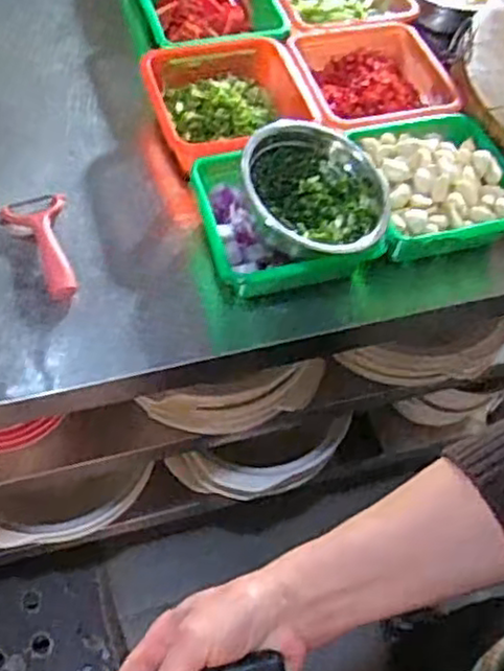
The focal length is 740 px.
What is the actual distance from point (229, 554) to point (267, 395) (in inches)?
21.57

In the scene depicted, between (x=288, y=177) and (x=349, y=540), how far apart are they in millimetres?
406

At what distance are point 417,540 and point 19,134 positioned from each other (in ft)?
2.160

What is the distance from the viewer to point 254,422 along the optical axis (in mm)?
961

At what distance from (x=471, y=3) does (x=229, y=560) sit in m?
0.984

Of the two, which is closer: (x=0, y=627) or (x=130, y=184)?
(x=130, y=184)

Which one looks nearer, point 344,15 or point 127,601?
point 344,15

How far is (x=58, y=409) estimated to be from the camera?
27.65 inches

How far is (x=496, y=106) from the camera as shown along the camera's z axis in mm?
849

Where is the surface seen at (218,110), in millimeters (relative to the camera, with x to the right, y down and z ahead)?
(-39, -258, 842)

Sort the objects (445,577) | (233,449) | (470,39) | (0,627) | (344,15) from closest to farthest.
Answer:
(445,577)
(470,39)
(344,15)
(233,449)
(0,627)

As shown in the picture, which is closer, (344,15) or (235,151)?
(235,151)

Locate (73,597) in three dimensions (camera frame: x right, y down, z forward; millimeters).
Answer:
(-315, 463, 1286)

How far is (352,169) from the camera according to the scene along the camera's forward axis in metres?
0.760

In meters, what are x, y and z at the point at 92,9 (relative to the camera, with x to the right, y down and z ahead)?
(-0.221, -0.450, 1.008)

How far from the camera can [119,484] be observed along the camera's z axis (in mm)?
1103

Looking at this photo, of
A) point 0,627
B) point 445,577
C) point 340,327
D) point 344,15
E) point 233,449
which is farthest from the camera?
point 0,627

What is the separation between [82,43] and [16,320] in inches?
17.11

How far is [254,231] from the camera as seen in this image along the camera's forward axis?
0.756 meters

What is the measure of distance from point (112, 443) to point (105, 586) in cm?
44.2

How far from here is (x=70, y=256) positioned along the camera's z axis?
753 millimetres

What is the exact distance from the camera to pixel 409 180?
2.605ft

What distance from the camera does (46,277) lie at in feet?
2.435
